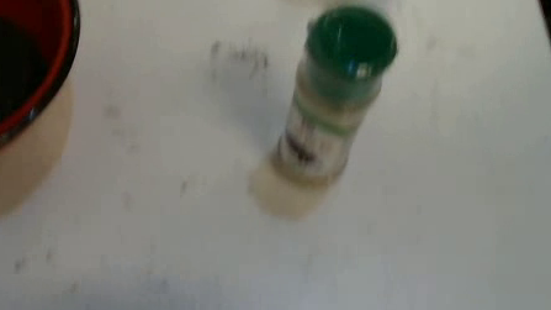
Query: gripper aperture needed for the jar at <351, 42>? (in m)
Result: Roughly 0.035 metres.
